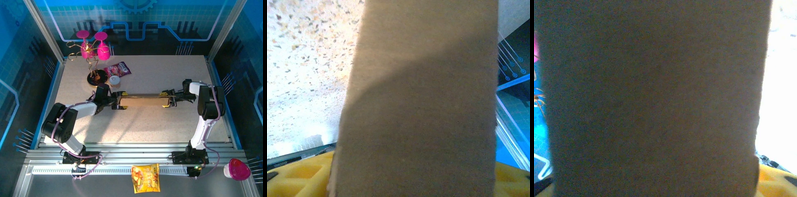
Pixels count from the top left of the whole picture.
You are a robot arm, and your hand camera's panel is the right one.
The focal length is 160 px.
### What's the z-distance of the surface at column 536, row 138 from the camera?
Roughly 76.4cm.

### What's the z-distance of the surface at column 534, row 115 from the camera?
Roughly 77.2cm.

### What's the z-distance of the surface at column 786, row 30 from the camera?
Roughly 6.4cm.

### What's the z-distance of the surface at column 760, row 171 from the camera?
Roughly 6.6cm.

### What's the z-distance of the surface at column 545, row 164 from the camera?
Roughly 78.9cm.

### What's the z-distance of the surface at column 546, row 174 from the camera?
Roughly 79.6cm.

